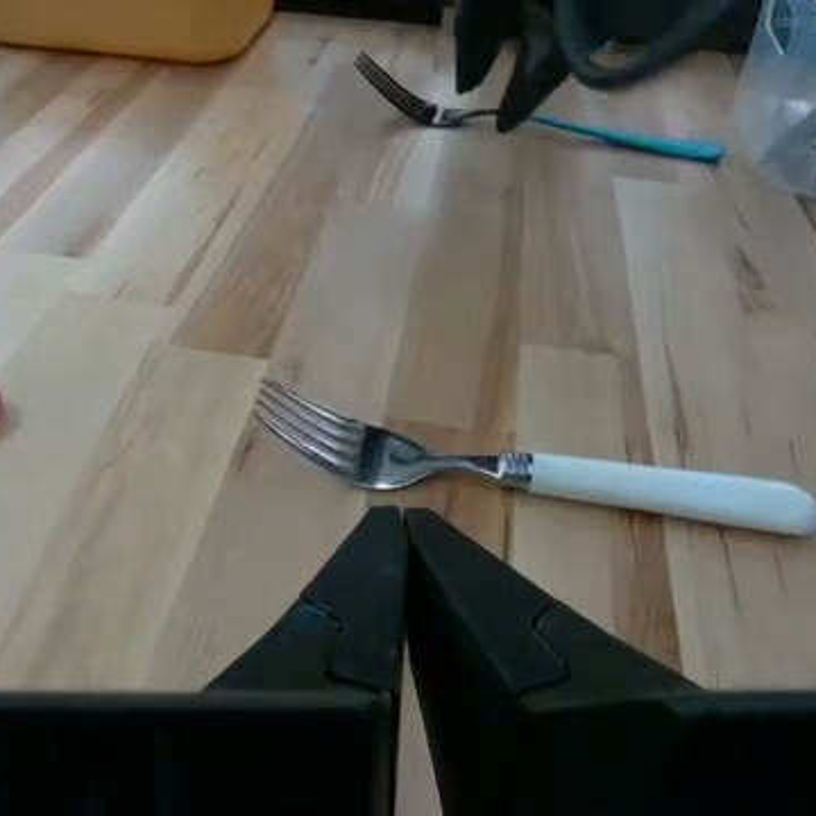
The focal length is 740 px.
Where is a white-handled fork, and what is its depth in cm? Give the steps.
Position in the image: (363, 452)
Edge pixels: (261, 423), (812, 532)
Span in pixels = √((812 − 261)² + (532 − 423)²) = 562 px
Physical span ≈ 16.9 cm
Depth = focal length × physical span ÷ span in pixels = 740 × 16.9 ÷ 562 = 22.3 cm
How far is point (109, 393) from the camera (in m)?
0.25
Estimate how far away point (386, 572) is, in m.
0.08
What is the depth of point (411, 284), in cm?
30.0
